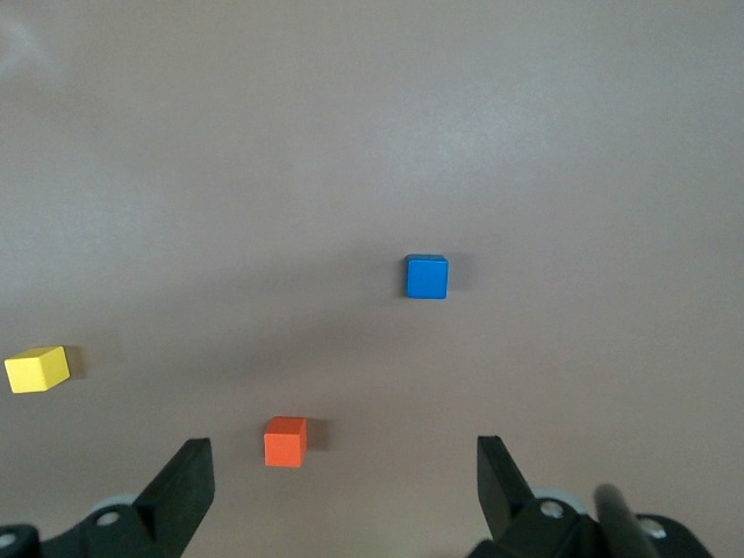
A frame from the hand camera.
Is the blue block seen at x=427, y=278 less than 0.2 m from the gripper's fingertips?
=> no
